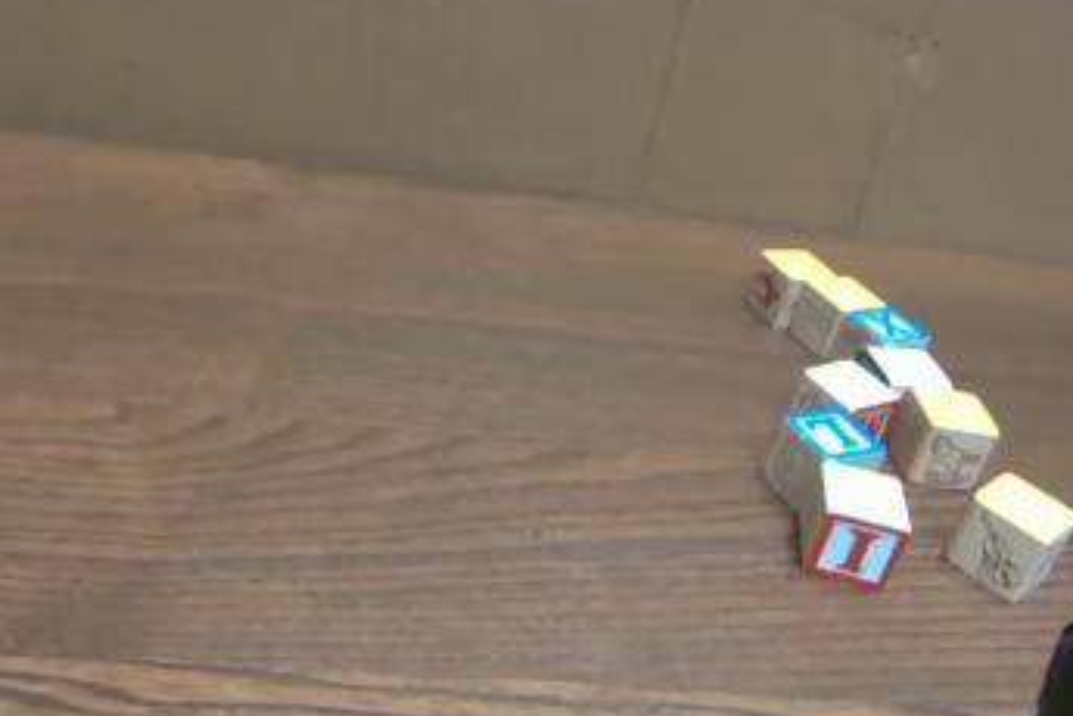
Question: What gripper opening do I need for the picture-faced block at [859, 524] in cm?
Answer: 3.8 cm.

